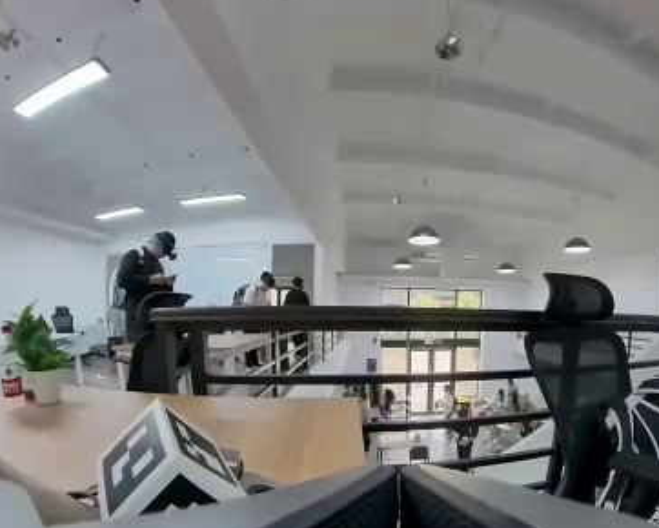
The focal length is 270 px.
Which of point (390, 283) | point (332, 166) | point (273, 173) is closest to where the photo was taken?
point (273, 173)

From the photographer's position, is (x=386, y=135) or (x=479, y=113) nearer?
(x=479, y=113)

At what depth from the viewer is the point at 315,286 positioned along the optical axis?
5876 mm

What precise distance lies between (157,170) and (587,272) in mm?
9364

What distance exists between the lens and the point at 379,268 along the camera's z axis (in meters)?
7.545

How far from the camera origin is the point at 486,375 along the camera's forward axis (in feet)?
2.746

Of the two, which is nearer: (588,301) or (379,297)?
(588,301)

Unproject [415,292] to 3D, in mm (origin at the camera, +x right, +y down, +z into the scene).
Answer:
(2411, 747, 7492)

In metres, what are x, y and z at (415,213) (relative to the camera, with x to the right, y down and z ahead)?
(2.031, -1.263, 6.544)

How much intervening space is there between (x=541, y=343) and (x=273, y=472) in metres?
0.789

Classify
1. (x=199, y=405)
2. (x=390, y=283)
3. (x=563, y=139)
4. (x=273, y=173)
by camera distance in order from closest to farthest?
(x=199, y=405)
(x=273, y=173)
(x=563, y=139)
(x=390, y=283)

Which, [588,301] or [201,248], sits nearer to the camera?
[588,301]

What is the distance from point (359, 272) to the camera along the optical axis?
7625 mm

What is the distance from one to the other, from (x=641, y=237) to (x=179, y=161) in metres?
8.643

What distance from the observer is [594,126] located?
2.759m

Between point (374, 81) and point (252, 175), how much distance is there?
3444 mm

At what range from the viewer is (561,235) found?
217.79 inches

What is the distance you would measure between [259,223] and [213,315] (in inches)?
206.46

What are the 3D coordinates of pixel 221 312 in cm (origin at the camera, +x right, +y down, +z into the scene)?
(-36.8, 15.0, 92.8)

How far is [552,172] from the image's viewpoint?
4.095 m

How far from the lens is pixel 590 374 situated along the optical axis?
568 mm

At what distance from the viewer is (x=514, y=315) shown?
782 mm

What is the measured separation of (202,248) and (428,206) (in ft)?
16.504
